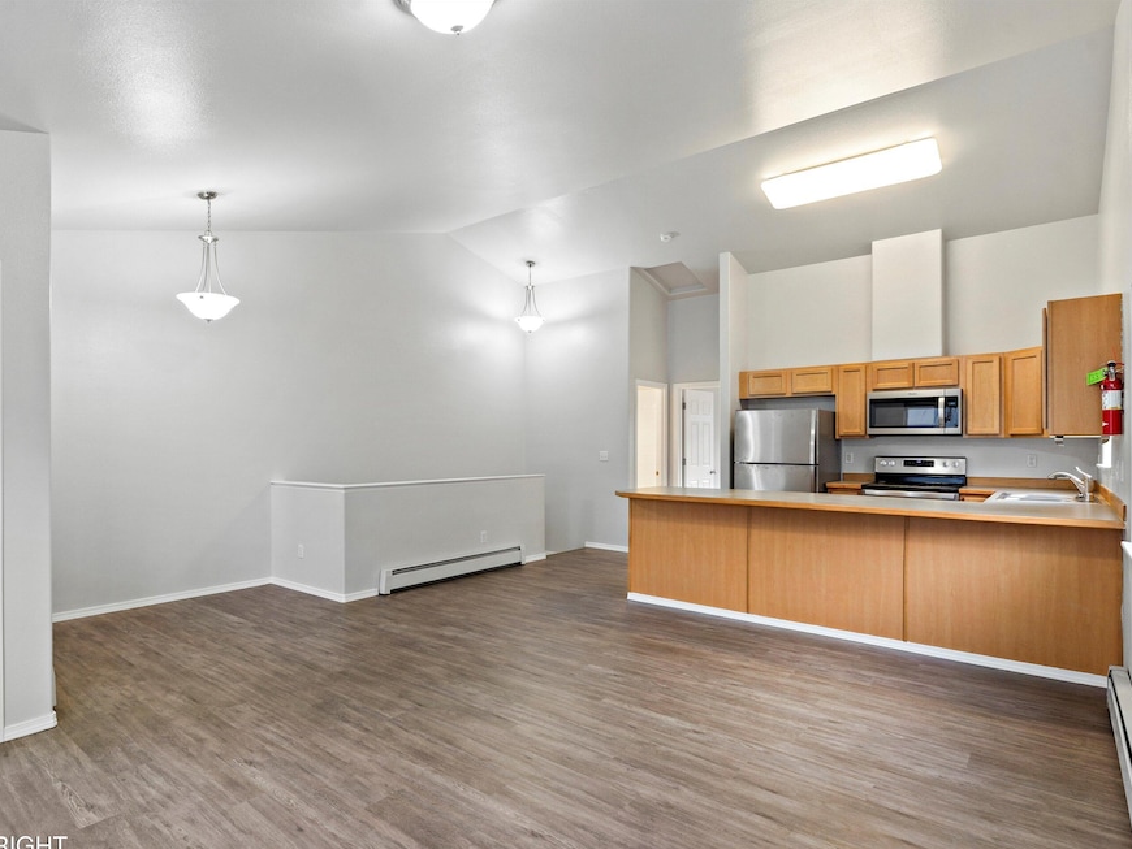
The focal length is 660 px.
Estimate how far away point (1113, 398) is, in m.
3.123
